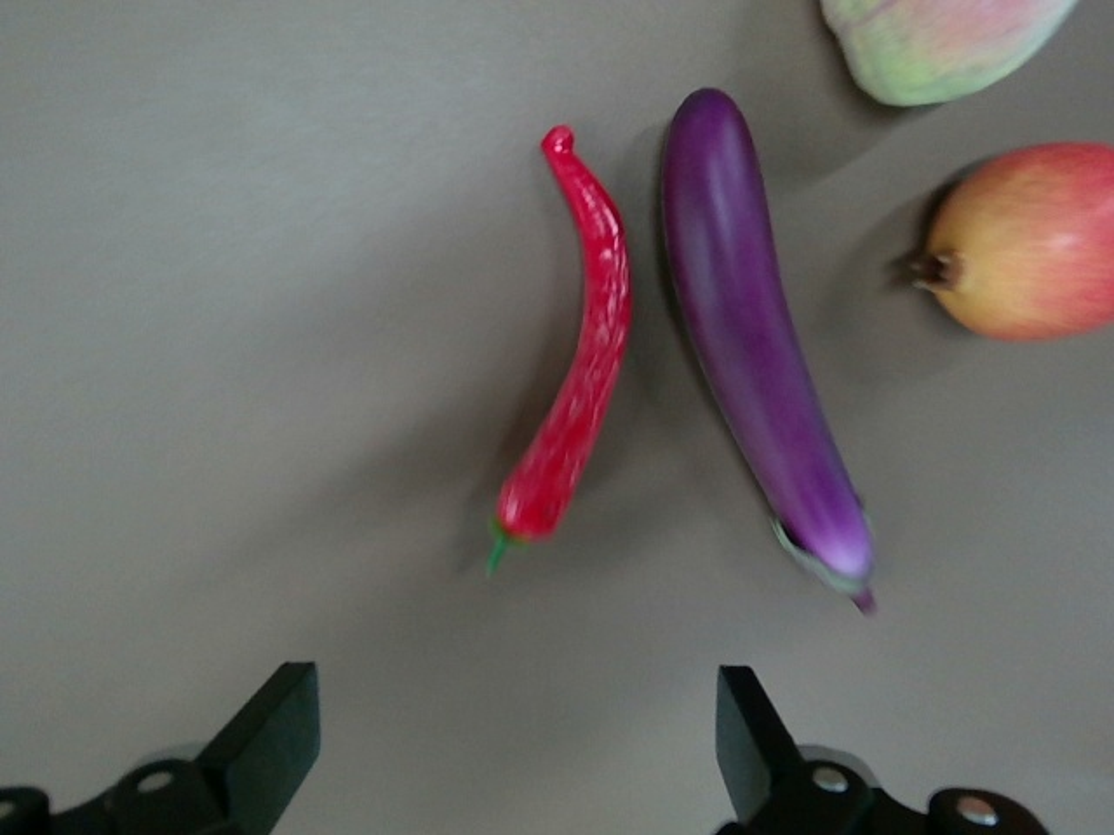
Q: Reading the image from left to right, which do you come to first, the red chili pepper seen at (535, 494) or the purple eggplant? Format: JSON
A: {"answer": "the red chili pepper"}
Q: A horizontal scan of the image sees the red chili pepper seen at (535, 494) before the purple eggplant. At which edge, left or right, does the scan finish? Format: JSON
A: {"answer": "right"}
